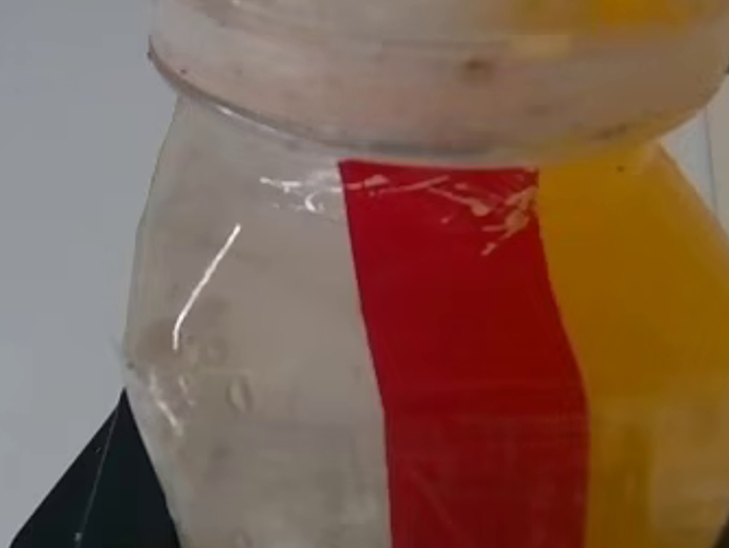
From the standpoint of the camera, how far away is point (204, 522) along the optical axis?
64 mm

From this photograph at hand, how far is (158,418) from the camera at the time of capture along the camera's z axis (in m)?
0.06

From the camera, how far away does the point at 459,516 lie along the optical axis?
2.37 inches

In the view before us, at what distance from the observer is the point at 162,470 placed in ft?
0.21

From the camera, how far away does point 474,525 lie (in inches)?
2.38

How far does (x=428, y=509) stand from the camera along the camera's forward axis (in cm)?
6.0
